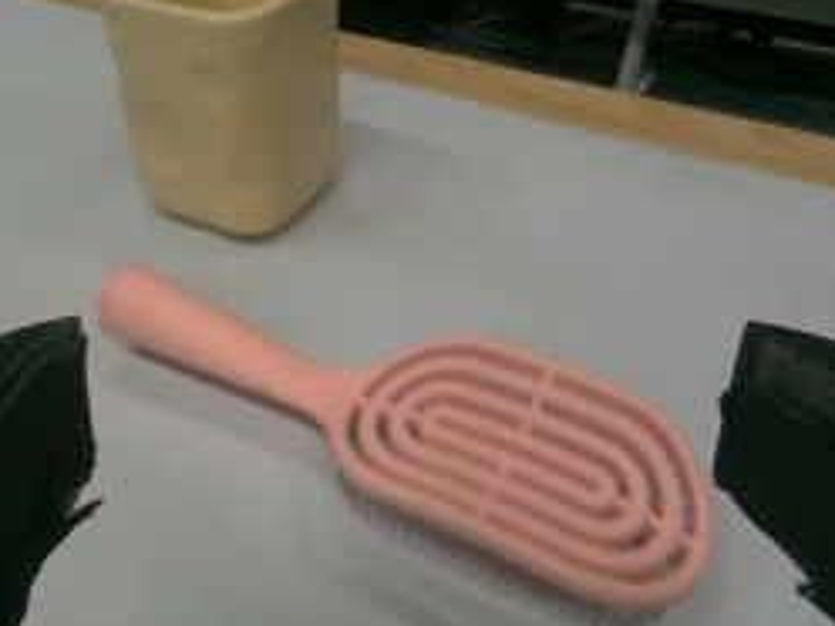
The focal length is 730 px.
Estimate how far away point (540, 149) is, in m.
0.406
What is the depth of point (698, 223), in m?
0.354
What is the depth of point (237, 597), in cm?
22.7
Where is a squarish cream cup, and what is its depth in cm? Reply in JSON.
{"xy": [230, 75], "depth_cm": 28.8}
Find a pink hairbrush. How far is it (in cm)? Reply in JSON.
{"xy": [459, 425], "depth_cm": 23.3}
